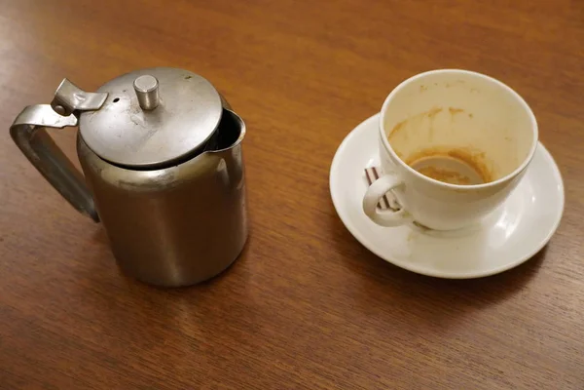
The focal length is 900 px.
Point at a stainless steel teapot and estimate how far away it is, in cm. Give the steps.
Location: (150, 171)
Endpoints: (58, 87), (239, 253)
Span in pixels = √((239 − 58)² + (253 − 87)²) = 246 px
Real span ≈ 13.0 cm
Distance from the camera = focal length × real span ÷ span in pixels = 900 × 13.0 ÷ 246 = 47.6 cm
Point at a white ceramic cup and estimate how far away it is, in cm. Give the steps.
Location: (451, 149)
Endpoints: (375, 221), (513, 91)
Span in pixels = √((513 − 375)² + (221 − 91)²) = 190 px
Real span ≈ 11.5 cm
Distance from the camera = focal length × real span ÷ span in pixels = 900 × 11.5 ÷ 190 = 54.5 cm
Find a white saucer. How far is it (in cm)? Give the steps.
Location: (449, 249)
Endpoints: (332, 196), (552, 233)
Span in pixels = √((552 − 332)² + (233 − 196)²) = 223 px
Real span ≈ 13.4 cm
Distance from the camera = focal length × real span ÷ span in pixels = 900 × 13.4 ÷ 223 = 54.1 cm
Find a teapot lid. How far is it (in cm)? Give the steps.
Location: (152, 117)
Endpoints: (82, 136), (220, 98)
Span in pixels = √((220 − 82)² + (136 − 98)²) = 143 px
Real span ≈ 7.4 cm
Distance from the camera = focal length × real span ÷ span in pixels = 900 × 7.4 ÷ 143 = 46.6 cm
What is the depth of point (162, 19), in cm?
68.1
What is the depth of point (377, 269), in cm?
53.9
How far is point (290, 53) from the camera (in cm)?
65.6
